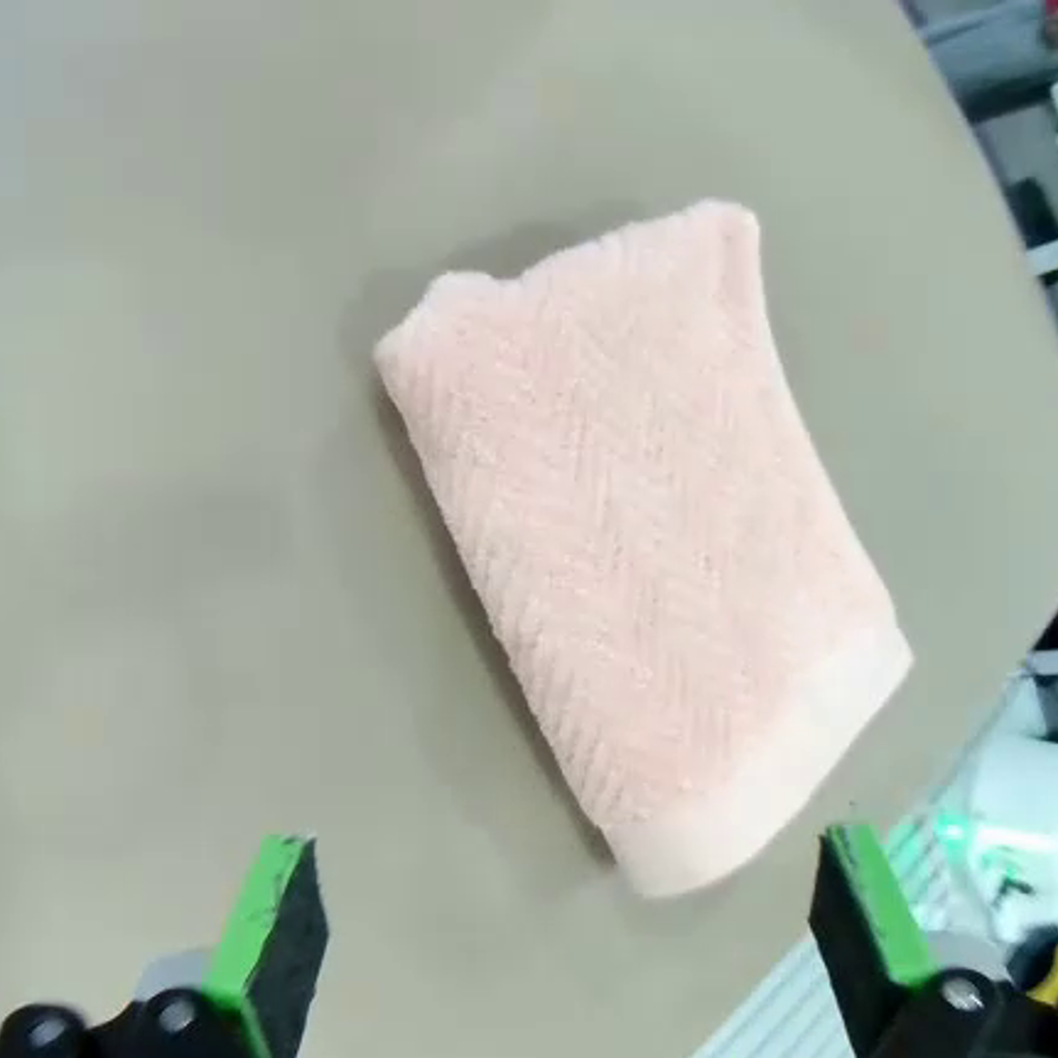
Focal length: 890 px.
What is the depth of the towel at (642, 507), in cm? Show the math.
Real span ≈ 25.7 cm
Edges: (552, 255), (765, 848)
Span in the image = √((765 - 552)² + (848 - 255)²) = 630 px
Distance from the camera = focal length · real span / span in the image = 890 · 25.7 / 630 = 36.3 cm
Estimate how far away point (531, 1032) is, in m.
0.354
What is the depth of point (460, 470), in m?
0.313
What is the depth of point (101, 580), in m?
0.279
